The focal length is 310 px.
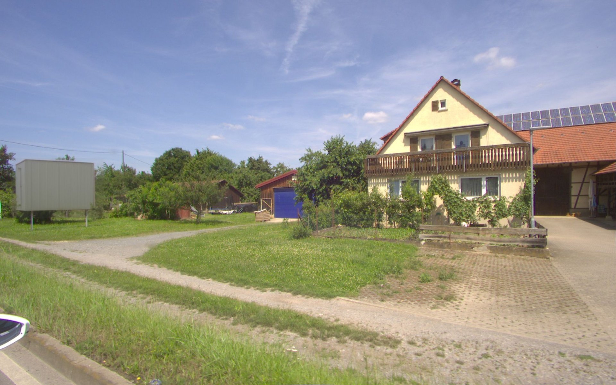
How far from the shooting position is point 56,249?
12.8m

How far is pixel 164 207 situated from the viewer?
2685 cm

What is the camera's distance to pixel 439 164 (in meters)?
18.4

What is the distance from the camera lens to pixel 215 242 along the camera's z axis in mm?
13137

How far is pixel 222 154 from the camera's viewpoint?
61.1 metres

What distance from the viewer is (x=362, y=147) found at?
92.1 ft

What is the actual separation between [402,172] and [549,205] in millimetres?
18746

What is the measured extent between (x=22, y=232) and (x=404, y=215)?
72.7 ft

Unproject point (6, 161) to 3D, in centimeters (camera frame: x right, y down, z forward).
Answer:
(-3423, -400, 3571)

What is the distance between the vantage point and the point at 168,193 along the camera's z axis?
24.6 metres

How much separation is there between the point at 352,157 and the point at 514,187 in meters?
11.6

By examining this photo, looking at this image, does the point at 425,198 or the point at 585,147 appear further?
the point at 585,147

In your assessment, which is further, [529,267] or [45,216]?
[45,216]

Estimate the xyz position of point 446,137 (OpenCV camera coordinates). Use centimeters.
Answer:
(888, -376, 2020)

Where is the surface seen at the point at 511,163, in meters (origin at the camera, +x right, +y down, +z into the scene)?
(10.74, -1.76, 16.63)

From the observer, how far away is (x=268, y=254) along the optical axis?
9.97 meters

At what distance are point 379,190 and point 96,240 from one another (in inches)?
646

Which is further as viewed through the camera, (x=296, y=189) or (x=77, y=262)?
(x=296, y=189)

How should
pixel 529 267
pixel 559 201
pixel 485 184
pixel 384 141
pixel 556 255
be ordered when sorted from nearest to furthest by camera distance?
pixel 529 267
pixel 556 255
pixel 485 184
pixel 384 141
pixel 559 201

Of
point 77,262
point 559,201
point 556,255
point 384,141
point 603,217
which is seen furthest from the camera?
point 559,201

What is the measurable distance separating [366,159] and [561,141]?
19.0 meters

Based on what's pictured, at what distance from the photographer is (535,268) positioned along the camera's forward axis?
888 cm

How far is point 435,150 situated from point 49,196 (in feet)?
82.4
